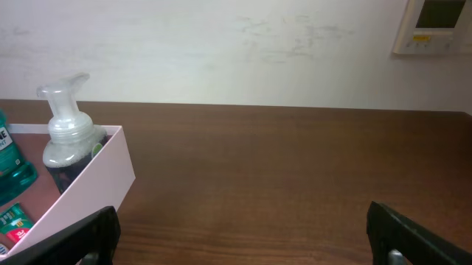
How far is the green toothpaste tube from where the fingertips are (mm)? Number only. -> 316
